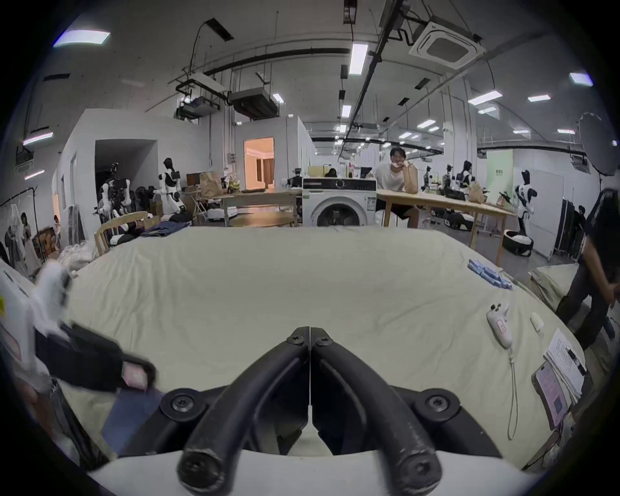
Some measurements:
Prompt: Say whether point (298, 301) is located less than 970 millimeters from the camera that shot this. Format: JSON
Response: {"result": true}

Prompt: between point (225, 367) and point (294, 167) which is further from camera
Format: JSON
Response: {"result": "point (294, 167)"}

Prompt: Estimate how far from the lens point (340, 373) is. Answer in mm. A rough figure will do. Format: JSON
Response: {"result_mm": 64}

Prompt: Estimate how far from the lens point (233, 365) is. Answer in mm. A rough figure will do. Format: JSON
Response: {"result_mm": 235}

